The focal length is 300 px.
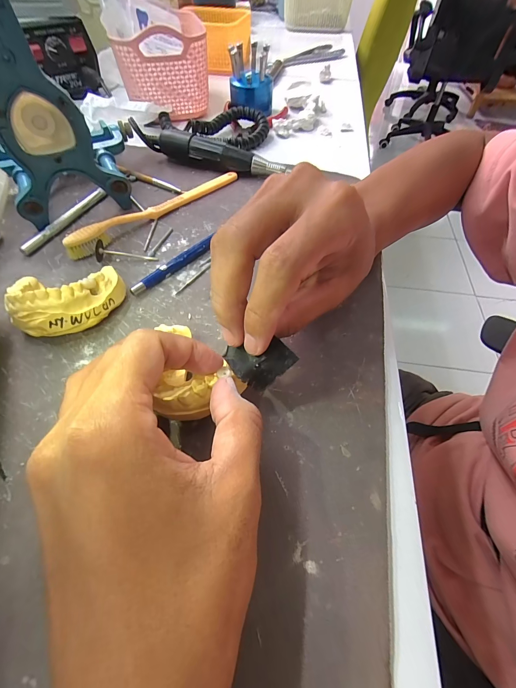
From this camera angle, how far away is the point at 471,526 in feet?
0.989

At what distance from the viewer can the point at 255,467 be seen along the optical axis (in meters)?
0.118

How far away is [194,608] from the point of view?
8.5 cm

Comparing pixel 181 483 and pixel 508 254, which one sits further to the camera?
pixel 508 254

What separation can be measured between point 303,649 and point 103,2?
654 millimetres

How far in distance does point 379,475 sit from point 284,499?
5.1 cm

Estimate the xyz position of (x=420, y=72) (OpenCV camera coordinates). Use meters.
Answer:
(1.102, -1.835, 2.056)

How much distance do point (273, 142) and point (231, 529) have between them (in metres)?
0.438

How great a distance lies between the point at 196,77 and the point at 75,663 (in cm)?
52.8

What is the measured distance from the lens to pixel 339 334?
0.689ft

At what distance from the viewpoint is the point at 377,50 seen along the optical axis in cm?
85.9

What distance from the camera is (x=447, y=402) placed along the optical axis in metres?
0.461

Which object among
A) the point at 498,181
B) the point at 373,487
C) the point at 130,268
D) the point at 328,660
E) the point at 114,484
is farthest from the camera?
the point at 498,181

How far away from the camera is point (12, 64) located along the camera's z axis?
188 millimetres

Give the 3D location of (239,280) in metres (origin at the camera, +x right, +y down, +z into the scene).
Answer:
(-0.008, -0.028, 0.135)

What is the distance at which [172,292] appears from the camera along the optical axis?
0.752ft

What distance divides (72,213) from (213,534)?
0.297 metres

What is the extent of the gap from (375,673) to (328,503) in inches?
2.32

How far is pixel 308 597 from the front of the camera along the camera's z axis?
12.9cm

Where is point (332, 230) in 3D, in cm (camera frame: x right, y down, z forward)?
(3.2, -4.9, 13.1)

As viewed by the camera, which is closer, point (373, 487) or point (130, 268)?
point (373, 487)

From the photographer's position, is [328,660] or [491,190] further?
[491,190]

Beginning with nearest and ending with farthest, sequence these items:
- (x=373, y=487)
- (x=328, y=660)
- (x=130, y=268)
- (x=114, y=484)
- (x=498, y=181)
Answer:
(x=114, y=484)
(x=328, y=660)
(x=373, y=487)
(x=130, y=268)
(x=498, y=181)
